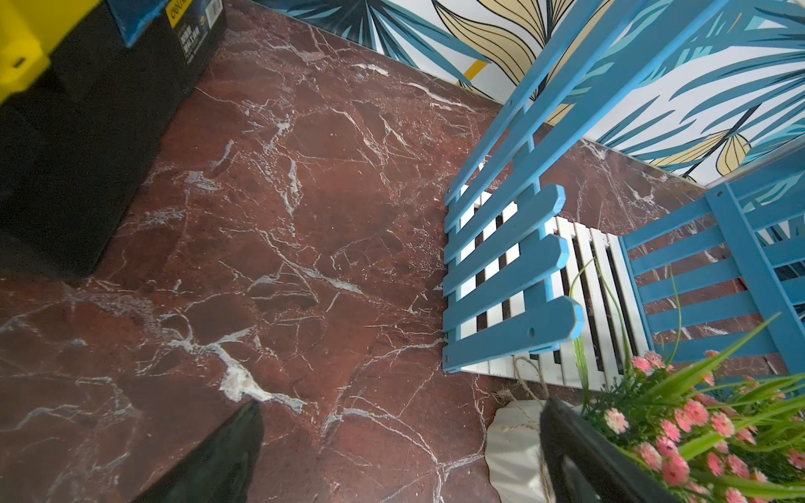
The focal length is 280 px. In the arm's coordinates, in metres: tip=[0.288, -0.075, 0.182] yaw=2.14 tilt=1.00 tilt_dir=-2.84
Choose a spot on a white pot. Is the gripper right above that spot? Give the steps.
White pot: at (514, 444)
Spot straight below the gripper: (327, 407)
Gap right in the picture ≈ 0.147 m
Gap up in the picture ≈ -0.026 m
Picture right, in the arm's axes = (cos(yaw), sin(yaw)) = (cos(2.14), sin(2.14)) = (-0.539, 0.842)
Picture up, in the arm's axes = (-sin(yaw), cos(yaw)) = (-0.842, -0.539)
Move = gap right · picture right + gap up · picture up = 0.147 · (-0.539, 0.842) + (-0.026) · (-0.842, -0.539) = (-0.057, 0.138) m
Target = tip + move = (0.288, -0.075) + (-0.057, 0.138) = (0.231, 0.063) m
Length of the move = √((-0.057)² + 0.138²) = 0.149 m
Lined up (within 0.02 m)? 0.149 ≥ 0.02, so no
